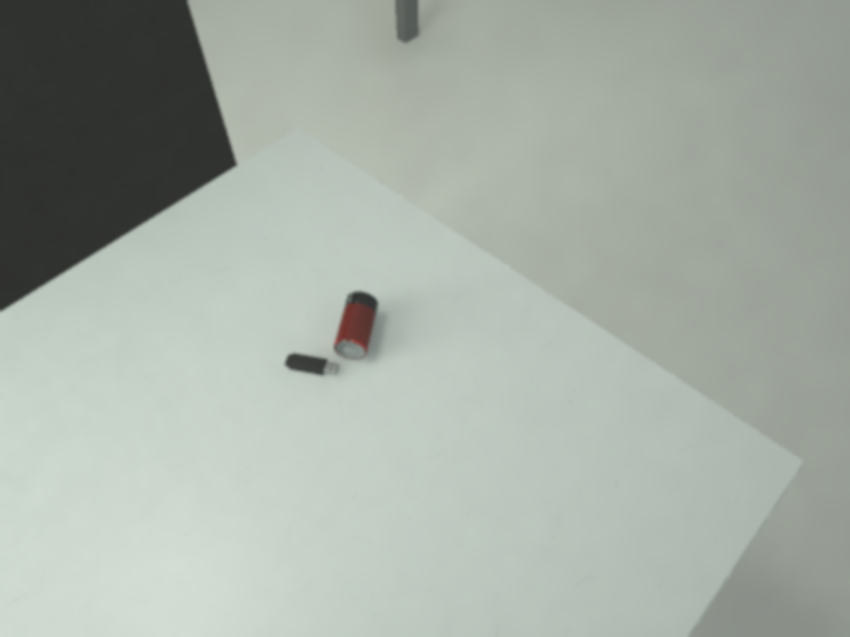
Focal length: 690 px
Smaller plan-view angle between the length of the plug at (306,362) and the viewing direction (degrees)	76
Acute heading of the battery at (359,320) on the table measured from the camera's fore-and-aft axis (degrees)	10
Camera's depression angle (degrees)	53
